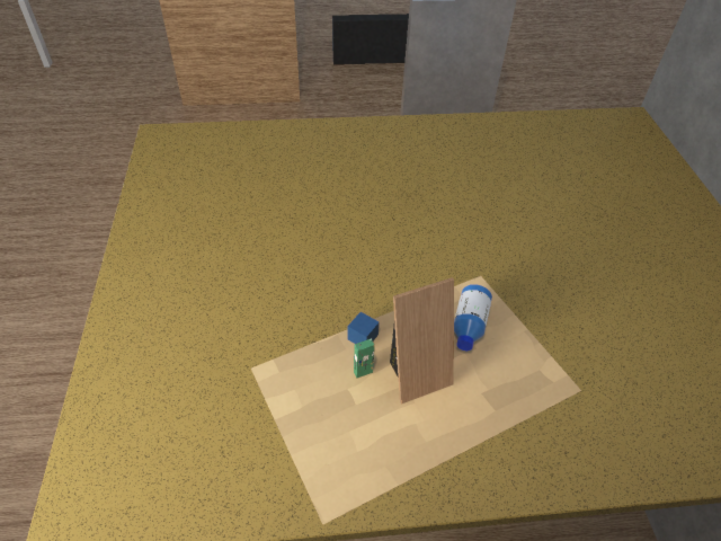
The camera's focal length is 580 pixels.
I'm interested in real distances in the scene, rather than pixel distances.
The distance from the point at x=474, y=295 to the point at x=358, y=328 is 23 centimetres.
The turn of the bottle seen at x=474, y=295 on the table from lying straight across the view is 72°.
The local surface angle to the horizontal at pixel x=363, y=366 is 90°.
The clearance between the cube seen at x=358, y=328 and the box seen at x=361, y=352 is 4 centimetres.
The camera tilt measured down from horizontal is 47°.
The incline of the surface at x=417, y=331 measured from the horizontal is 74°.
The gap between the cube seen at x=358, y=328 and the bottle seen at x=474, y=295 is 14 centimetres.
